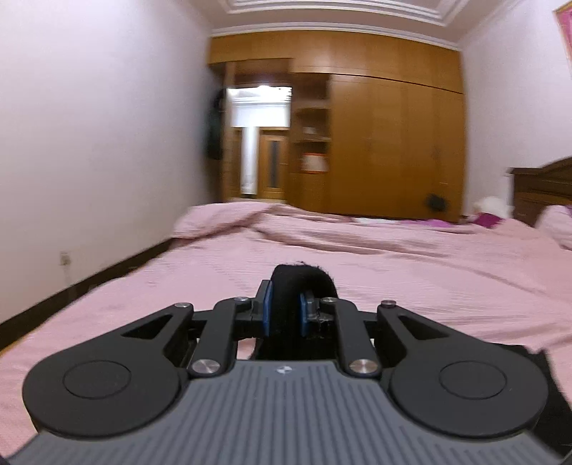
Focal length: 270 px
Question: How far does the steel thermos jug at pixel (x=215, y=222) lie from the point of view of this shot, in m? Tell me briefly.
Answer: I don't see the steel thermos jug anywhere in the frame.

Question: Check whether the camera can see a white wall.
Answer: Yes.

